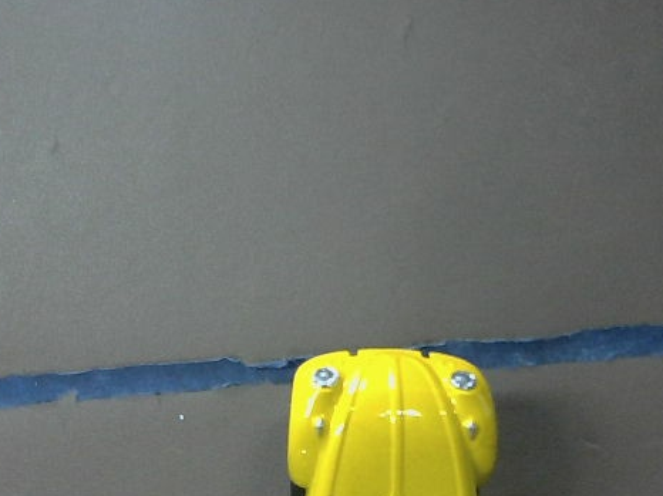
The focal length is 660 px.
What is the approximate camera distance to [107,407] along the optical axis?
8.38 inches

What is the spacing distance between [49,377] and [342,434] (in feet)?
0.38

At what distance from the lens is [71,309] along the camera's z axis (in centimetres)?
21.8

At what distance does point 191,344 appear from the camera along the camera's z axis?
21.3 centimetres

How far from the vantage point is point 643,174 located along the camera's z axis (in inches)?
8.08

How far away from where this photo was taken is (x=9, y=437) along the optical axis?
0.21m

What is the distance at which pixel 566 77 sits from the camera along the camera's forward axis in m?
0.21

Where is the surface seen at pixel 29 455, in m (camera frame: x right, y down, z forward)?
(-0.096, 0.066, 0.213)

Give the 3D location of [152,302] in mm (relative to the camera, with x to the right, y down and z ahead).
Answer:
(-58, 17, 216)

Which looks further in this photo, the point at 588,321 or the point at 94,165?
the point at 94,165

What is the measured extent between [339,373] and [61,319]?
0.11m

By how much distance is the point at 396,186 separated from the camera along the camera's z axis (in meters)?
0.21

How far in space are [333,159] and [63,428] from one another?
122 mm

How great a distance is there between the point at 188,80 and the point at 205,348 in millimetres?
91

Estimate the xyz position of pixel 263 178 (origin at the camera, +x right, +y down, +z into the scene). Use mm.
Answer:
(-22, -23, 218)

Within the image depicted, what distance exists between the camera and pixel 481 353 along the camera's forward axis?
0.20 meters

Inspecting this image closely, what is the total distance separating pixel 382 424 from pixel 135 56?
0.508 ft

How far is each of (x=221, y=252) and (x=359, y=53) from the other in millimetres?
80

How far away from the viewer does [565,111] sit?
0.690ft
